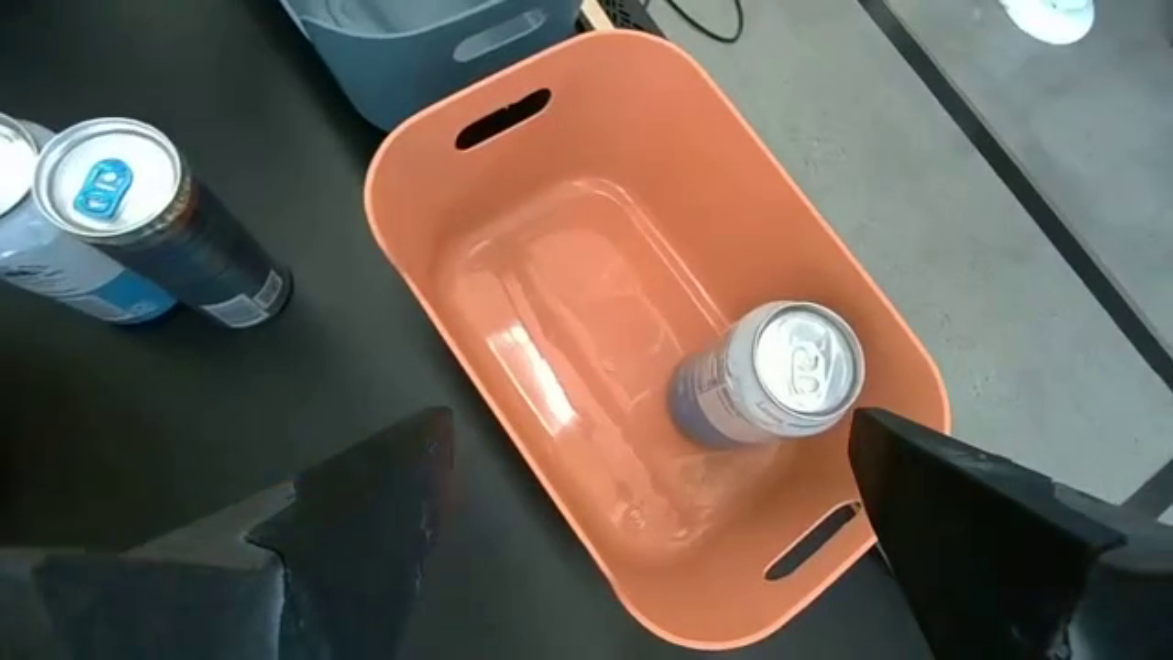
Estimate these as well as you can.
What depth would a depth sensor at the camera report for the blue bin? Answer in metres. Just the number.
0.30
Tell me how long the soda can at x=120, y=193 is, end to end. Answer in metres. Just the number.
0.13
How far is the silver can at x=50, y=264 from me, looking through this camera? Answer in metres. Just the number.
0.26
